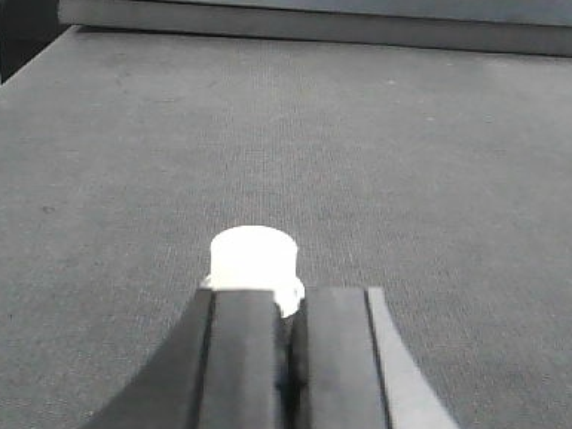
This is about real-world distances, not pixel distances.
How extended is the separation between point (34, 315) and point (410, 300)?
0.201m

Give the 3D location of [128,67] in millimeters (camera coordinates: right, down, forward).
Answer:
(-176, -164, 804)

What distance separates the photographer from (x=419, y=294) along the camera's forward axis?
425mm

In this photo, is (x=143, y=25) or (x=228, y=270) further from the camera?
(x=143, y=25)

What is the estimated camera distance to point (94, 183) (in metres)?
0.532

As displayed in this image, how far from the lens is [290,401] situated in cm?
8.8

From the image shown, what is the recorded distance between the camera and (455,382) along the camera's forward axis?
0.361 m

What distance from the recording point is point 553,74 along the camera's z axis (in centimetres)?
85.2

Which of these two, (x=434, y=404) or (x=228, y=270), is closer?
(x=434, y=404)

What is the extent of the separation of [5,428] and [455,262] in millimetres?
269

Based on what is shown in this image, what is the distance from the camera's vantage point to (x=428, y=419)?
84mm

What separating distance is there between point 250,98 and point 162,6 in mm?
282

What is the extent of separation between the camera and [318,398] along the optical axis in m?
0.086

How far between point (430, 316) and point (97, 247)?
0.199 m

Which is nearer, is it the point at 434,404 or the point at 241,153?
the point at 434,404

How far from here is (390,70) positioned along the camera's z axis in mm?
835

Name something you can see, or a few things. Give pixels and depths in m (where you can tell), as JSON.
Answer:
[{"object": "conveyor", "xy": [486, 189], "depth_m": 0.553}, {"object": "white valve", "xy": [256, 257]}]

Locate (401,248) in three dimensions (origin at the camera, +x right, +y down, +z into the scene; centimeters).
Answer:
(7.3, 2.1, 46.8)
